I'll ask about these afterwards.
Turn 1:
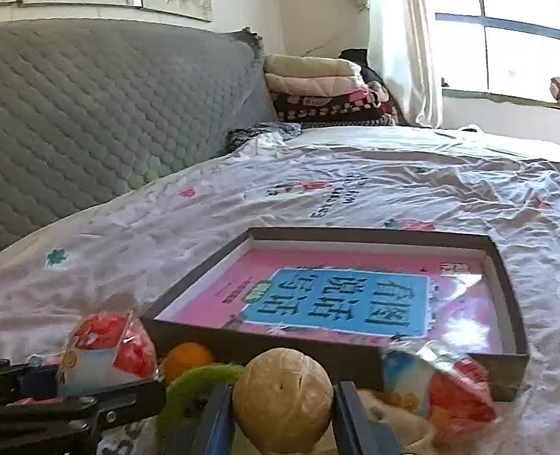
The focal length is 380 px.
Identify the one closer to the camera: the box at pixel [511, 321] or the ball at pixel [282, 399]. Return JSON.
{"estimate": "ball"}
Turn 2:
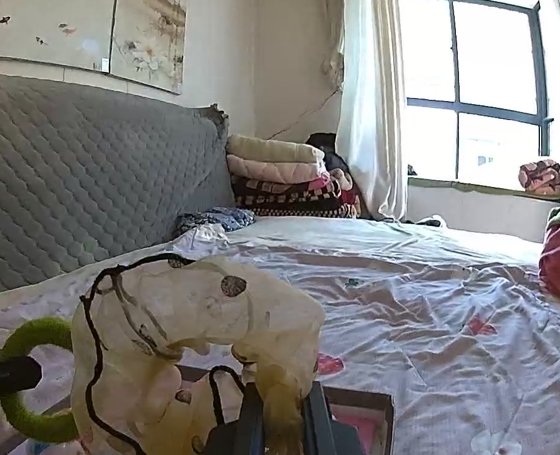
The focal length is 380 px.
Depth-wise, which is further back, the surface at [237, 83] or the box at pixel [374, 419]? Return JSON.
{"estimate": "surface at [237, 83]"}
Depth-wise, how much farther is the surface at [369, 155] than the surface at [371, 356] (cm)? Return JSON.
{"estimate_cm": 214.6}
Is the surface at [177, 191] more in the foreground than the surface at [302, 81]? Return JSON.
{"estimate": true}
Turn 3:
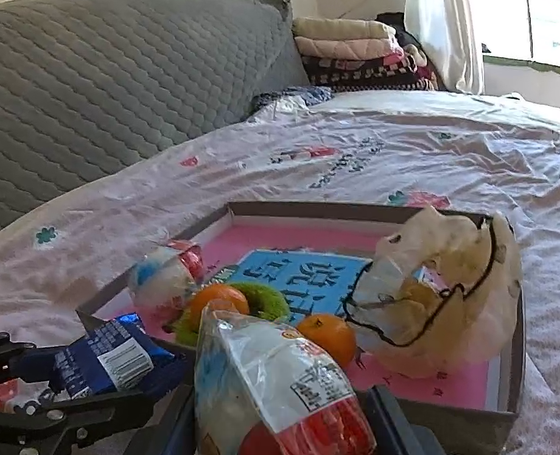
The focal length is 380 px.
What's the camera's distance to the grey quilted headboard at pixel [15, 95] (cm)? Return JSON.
{"estimate_cm": 65.9}
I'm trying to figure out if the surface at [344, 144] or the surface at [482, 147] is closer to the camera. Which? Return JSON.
{"estimate": "surface at [482, 147]"}
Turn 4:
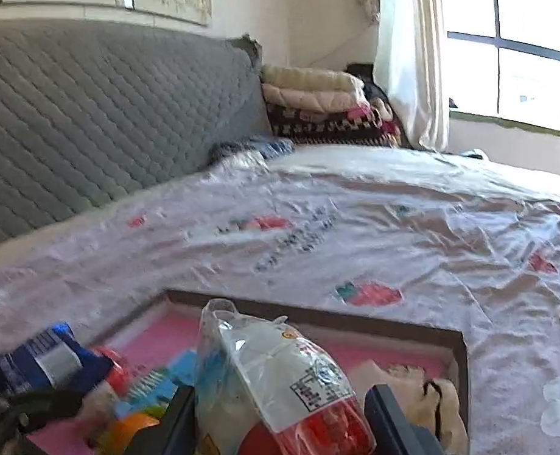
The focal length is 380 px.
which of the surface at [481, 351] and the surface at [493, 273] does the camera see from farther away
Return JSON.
{"estimate": "surface at [493, 273]"}
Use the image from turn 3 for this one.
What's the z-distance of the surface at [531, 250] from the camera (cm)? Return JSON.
{"estimate_cm": 29.7}
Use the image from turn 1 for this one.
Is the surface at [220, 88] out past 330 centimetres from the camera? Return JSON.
{"estimate": false}
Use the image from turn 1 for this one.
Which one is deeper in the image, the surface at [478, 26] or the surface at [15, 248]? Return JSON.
{"estimate": "surface at [478, 26]"}
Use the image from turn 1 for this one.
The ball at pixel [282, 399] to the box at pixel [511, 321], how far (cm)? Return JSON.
{"estimate_cm": 23.4}
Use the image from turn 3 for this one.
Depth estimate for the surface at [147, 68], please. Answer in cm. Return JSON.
{"estimate_cm": 100.3}
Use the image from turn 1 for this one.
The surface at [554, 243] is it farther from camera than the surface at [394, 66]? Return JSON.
{"estimate": false}
